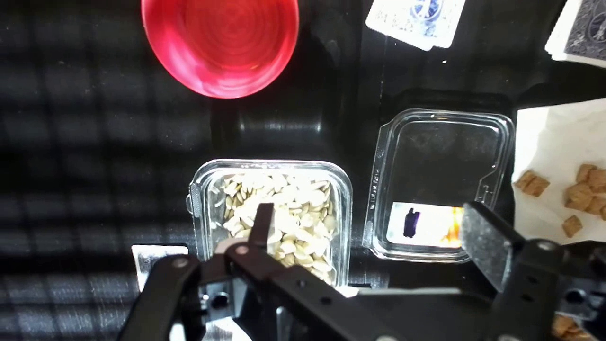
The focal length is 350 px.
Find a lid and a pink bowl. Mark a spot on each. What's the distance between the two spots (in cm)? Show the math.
Lid: pixel (442, 156), depth: about 36.0 cm
Pink bowl: pixel (227, 47), depth: about 32.3 cm
Gap in the image plane: about 23.7 cm
Depth gap = 36.0 - 32.3 = 3.7 cm
Distance = sqrt(gap in the image plane^2 + depth gap^2) = sqrt(23.7^2 + 3.7^2) = 24.0 cm
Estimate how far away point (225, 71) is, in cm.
32.5
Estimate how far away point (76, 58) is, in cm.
33.4
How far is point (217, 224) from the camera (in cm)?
35.3
